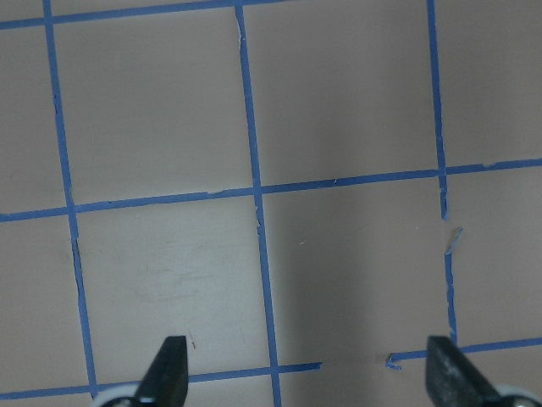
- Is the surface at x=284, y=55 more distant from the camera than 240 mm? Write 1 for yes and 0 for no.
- 1
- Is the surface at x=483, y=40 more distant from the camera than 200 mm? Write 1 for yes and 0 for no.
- 1
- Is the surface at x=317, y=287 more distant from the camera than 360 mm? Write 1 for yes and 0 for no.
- 1
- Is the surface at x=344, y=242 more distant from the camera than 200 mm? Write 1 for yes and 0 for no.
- 1
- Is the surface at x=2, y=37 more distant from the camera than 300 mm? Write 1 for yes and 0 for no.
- 1
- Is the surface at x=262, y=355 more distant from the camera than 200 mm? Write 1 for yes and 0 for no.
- 1
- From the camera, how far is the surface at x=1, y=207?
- Around 504 mm
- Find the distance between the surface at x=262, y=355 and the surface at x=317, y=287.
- Around 117 mm
